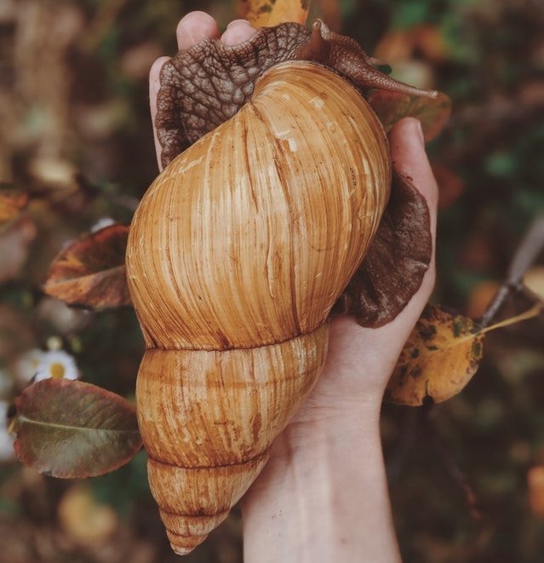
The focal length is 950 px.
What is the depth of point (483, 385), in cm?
60.2
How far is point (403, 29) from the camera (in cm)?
59.3
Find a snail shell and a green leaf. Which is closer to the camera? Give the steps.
Snail shell: at (249, 283), depth ≈ 37.6 cm
Green leaf: at (74, 429), depth ≈ 41.6 cm
Comparison: 37.6 < 41.6
Closer to the camera: snail shell
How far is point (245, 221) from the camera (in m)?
0.371
